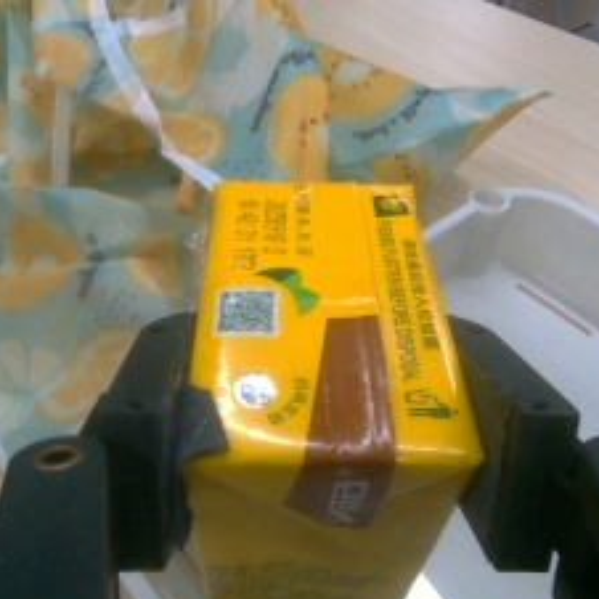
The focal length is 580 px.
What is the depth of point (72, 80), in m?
0.228
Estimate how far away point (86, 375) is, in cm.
19.4
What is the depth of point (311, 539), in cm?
8.3
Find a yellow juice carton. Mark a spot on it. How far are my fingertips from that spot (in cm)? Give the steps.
Where the fingertips would meet: at (301, 351), depth: about 11.2 cm
Yellow juice carton: at (324, 364), depth: about 7.9 cm
Ahead = object depth - fingertip depth = 7.9 - 11.2 = -3.3 cm
Right of the fingertips: about 0.1 cm
Down from the fingertips: about 0.0 cm
Straight-line distance = sqrt(ahead^2 + right^2 + down^2) = sqrt((-3.3)^2 + 0.1^2 + 0.0^2) = 3.3 cm
